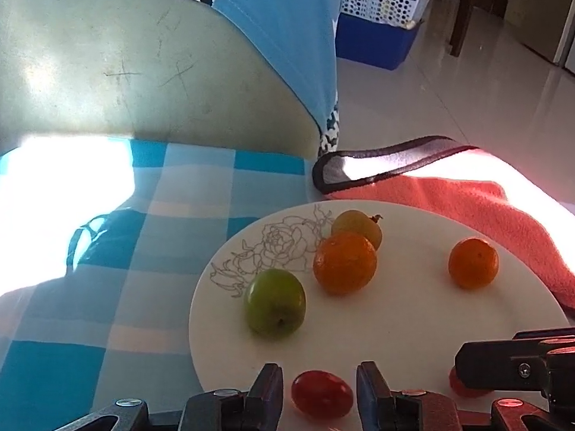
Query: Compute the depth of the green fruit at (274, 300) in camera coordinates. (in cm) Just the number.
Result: 20.0
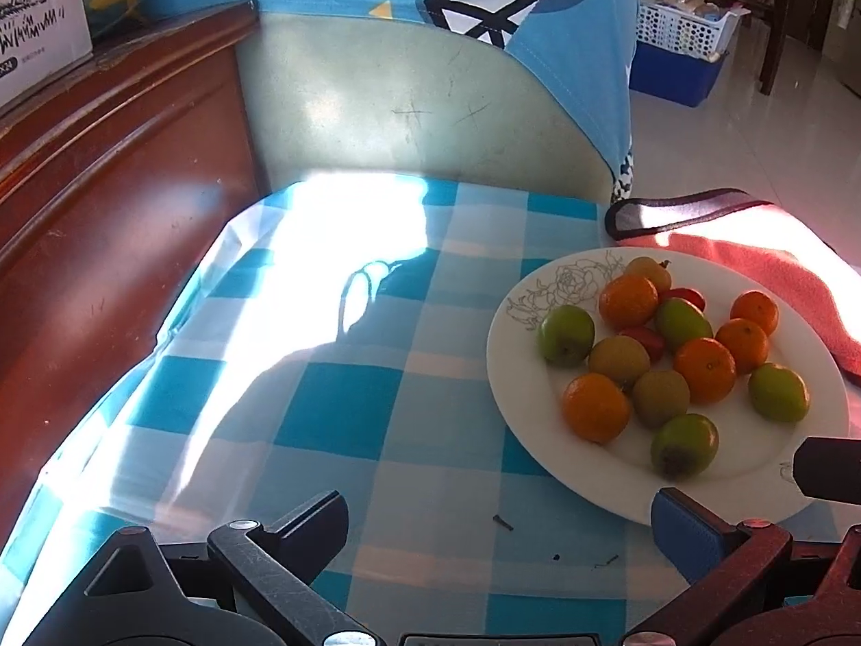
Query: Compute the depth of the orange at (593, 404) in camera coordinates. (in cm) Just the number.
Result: 22.1
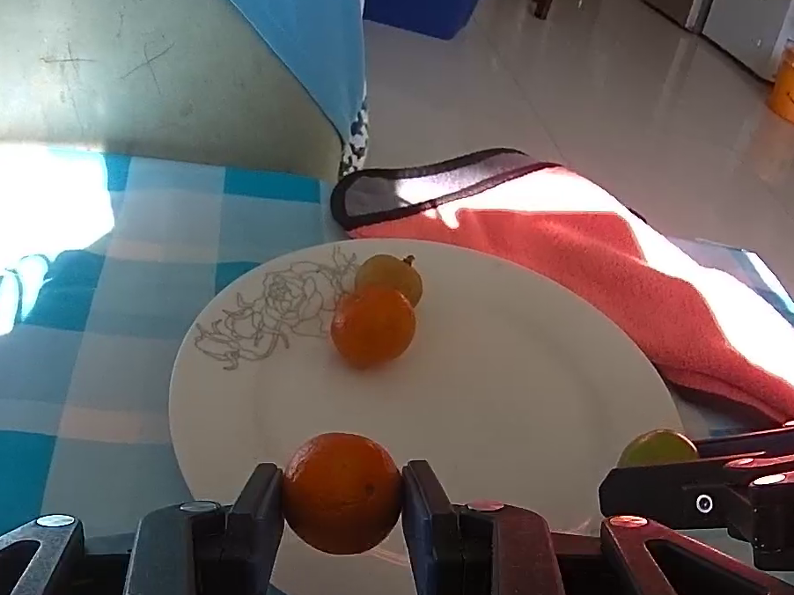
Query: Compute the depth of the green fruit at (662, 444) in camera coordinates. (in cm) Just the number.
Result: 18.5
